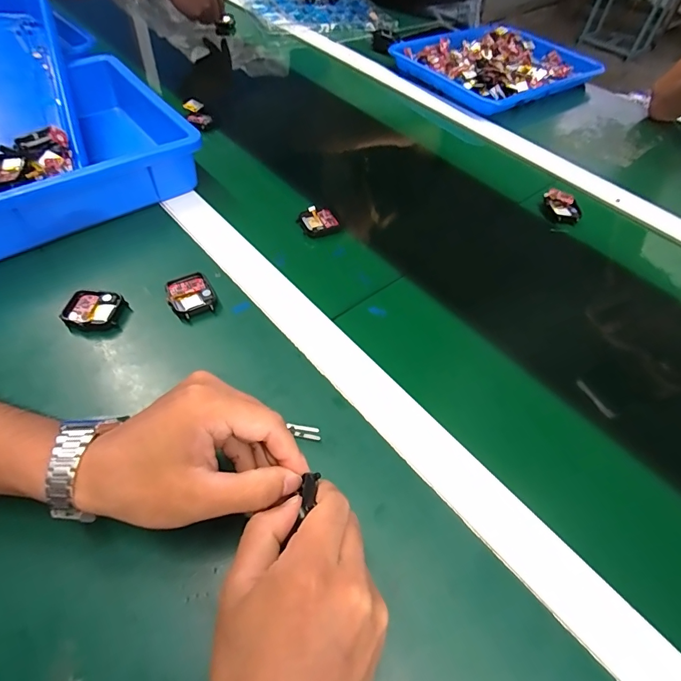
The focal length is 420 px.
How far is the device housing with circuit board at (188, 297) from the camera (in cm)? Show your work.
Edges: (168, 304), (212, 288)
Real size ≈ 4.2 cm
Size in the image = √((212 - 168)² + (304 - 288)²) = 47 px
Depth = focal length · real size / size in the image = 420 · 4.2 / 47 = 37.5 cm
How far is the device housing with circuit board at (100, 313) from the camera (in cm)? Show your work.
Edges: (62, 310), (131, 310)
Real size ≈ 6.1 cm
Size in the image = 131 - 62 = 69 px
Depth = focal length · real size / size in the image = 420 · 6.1 / 69 = 37.1 cm
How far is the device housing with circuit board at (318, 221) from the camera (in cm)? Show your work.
Edges: (309, 206), (328, 235)
Real size ≈ 3.8 cm
Size in the image = √((328 - 309)² + (235 - 206)²) = 35 px
Depth = focal length · real size / size in the image = 420 · 3.8 / 35 = 45.6 cm
